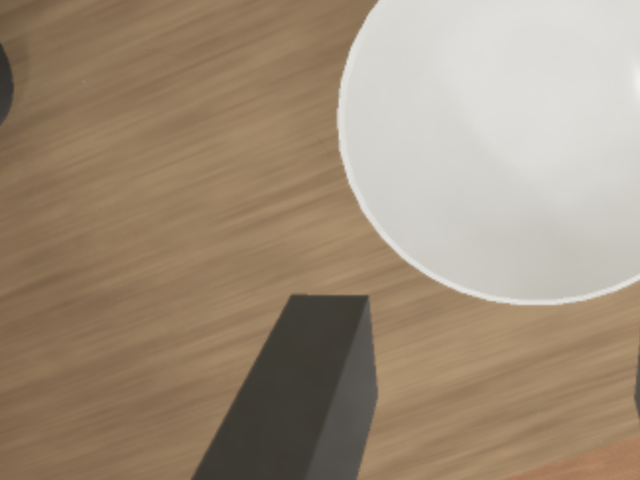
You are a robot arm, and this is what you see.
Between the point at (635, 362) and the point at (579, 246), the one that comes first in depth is the point at (579, 246).
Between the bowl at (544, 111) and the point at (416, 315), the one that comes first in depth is the bowl at (544, 111).
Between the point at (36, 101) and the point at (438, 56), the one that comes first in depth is the point at (438, 56).
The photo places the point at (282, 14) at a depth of 32.5 cm.
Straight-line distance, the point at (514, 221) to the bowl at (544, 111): 6.2 cm.
